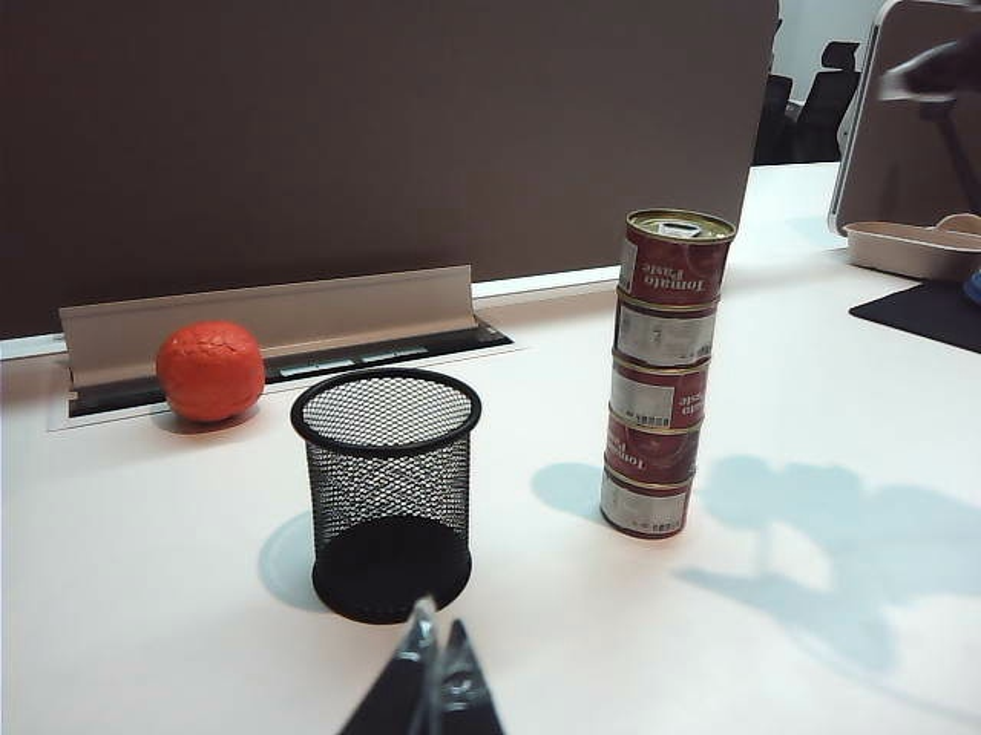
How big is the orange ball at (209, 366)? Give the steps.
Real size ≈ 7.5 cm
Edge pixels: (194, 324), (229, 422)
Size in pixels = √((229 − 194)² + (422 − 324)²) = 104 px
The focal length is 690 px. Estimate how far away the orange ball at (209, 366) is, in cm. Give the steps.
Distance = focal length × real size ÷ size in pixels = 690 × 7.5 ÷ 104 = 49.8 cm
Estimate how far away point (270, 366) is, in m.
0.616
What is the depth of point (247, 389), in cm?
50.6
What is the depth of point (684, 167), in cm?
85.8
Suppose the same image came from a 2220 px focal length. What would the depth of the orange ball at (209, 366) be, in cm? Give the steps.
Distance = focal length × real size ÷ size in pixels = 2220 × 7.5 ÷ 104 = 160.1 cm
